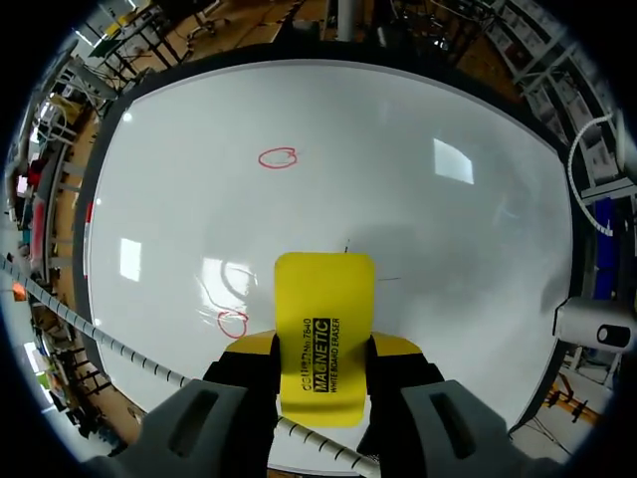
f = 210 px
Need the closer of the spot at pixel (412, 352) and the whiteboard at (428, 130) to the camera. the spot at pixel (412, 352)
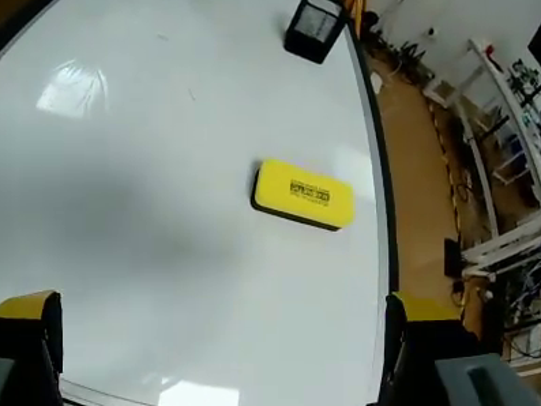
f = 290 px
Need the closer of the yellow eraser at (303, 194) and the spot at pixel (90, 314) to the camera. the spot at pixel (90, 314)
